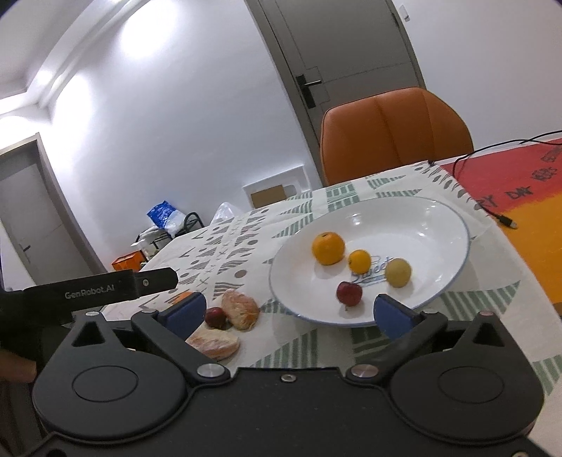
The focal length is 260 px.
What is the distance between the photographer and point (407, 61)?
4.225 feet

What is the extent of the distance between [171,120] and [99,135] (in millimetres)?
839

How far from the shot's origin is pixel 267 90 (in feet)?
5.015

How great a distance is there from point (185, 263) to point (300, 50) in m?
1.525

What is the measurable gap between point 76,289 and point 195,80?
1.858m

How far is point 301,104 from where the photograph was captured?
1.543 metres

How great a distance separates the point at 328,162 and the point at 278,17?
1339mm

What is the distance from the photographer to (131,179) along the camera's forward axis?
195.6 cm

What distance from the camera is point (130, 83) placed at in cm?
156.1

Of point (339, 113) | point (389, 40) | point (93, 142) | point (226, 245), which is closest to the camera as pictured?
point (226, 245)

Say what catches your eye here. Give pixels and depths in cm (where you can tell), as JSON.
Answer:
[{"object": "yellow fruit", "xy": [398, 272], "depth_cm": 21.9}, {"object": "cable", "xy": [504, 220]}, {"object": "red fruit", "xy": [348, 293], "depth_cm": 22.2}, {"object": "white plate", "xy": [422, 225], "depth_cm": 26.9}]

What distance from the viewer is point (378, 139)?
2.366 feet

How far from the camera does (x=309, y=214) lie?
44.9cm

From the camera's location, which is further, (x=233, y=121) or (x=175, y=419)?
(x=233, y=121)

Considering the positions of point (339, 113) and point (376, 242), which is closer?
point (376, 242)

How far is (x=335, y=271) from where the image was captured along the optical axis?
0.942 feet

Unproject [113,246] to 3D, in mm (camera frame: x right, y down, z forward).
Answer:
(-1853, 154, 2337)

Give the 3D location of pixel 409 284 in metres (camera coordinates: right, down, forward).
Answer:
(0.113, 0.049, 0.223)
